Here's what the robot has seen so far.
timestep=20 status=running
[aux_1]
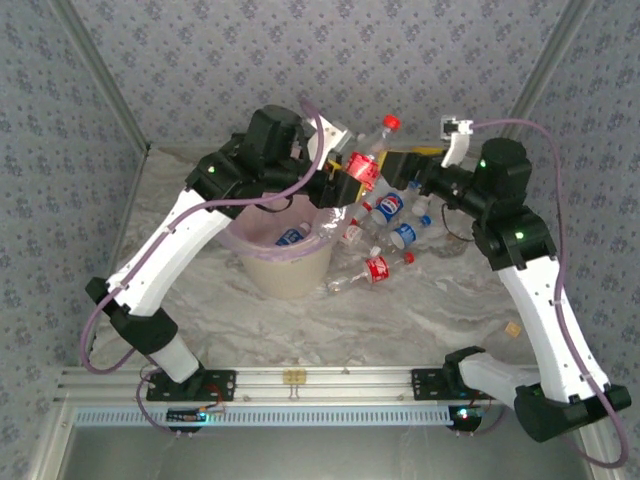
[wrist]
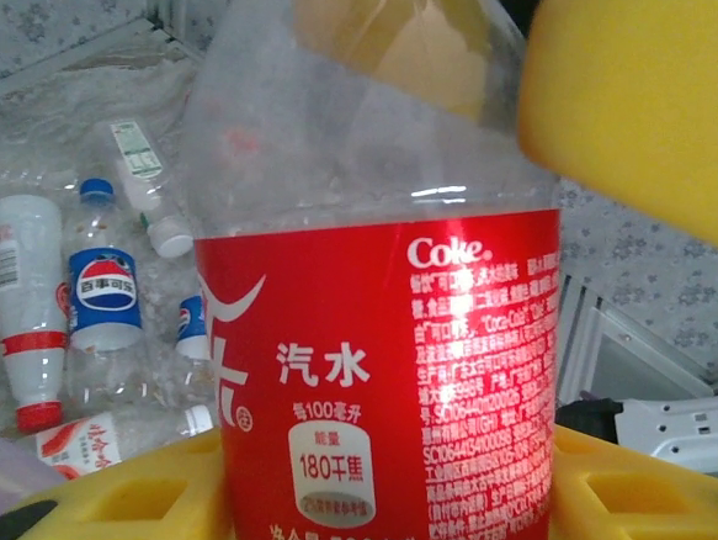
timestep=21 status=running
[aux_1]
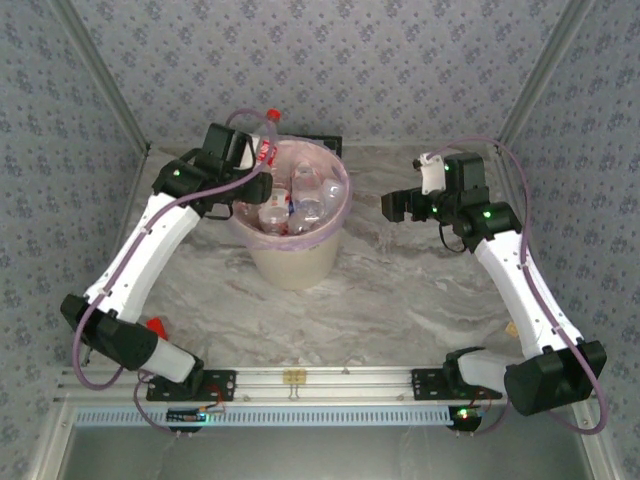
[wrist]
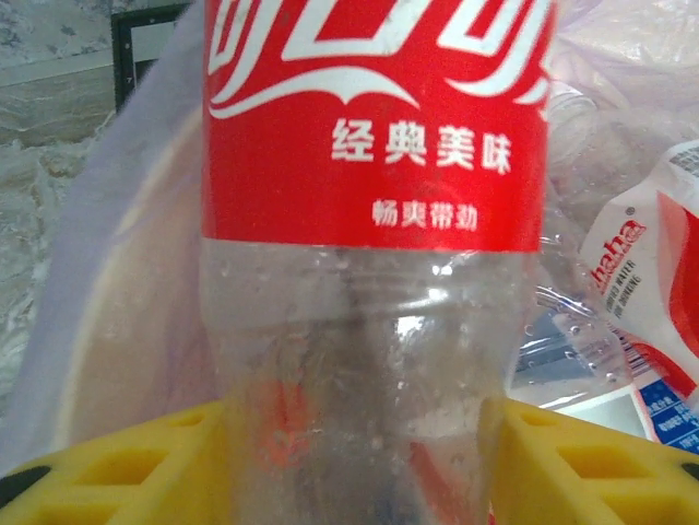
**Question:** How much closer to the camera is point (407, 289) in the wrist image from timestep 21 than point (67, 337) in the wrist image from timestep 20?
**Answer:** 35.6 centimeters

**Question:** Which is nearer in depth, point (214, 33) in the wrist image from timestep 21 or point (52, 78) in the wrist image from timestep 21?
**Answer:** point (214, 33) in the wrist image from timestep 21

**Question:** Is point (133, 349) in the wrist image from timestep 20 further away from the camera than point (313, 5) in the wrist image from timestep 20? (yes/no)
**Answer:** yes

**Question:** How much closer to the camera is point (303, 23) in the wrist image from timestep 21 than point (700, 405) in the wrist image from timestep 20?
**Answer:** 31.4 centimeters

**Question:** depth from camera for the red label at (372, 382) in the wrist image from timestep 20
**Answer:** 5.5 centimeters

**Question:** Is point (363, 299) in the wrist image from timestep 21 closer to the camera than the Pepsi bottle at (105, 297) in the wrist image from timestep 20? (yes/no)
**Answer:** yes

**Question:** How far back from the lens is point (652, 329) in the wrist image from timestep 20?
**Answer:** 72.3 centimeters

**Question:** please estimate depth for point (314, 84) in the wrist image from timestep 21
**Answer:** 6.5 centimeters

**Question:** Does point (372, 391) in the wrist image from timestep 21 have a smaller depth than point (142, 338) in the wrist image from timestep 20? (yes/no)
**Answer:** yes

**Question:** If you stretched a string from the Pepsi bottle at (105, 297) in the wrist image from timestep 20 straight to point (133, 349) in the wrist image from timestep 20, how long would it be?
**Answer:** 6.8 centimeters

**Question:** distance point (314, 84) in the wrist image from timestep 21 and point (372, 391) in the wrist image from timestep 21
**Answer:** 4.9 centimeters

